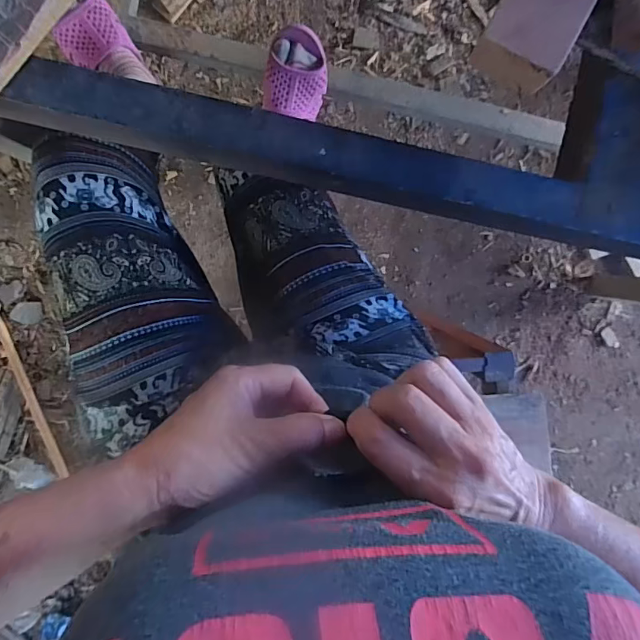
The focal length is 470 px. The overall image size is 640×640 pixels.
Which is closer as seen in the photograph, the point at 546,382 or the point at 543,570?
the point at 543,570

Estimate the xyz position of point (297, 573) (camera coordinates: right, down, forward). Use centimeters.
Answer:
(-0.9, 9.1, 18.3)

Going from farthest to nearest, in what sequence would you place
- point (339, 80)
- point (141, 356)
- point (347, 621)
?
1. point (339, 80)
2. point (141, 356)
3. point (347, 621)

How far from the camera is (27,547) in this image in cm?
22.9

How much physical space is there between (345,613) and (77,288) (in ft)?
1.107

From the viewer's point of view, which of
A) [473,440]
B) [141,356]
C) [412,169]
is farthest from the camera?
[141,356]

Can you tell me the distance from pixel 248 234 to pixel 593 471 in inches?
42.49

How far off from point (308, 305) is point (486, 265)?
28.20 inches

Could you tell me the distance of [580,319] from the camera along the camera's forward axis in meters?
1.126

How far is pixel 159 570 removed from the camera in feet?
0.594

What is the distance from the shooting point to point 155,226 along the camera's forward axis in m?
0.443

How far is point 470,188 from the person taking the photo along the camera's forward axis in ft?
1.135

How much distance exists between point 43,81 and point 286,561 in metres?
0.318

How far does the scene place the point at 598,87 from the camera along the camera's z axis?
13.96 inches

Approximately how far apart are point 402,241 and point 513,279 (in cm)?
26.5

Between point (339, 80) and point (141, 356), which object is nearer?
point (141, 356)

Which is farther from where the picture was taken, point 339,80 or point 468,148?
point 468,148

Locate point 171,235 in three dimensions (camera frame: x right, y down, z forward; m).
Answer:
(-0.153, -0.087, 0.467)

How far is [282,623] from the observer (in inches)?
6.74

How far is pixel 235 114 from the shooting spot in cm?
31.1

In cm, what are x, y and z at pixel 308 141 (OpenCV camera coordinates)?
(-0.9, -12.6, 32.2)

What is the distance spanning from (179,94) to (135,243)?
15.3 centimetres

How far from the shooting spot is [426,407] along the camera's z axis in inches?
10.04
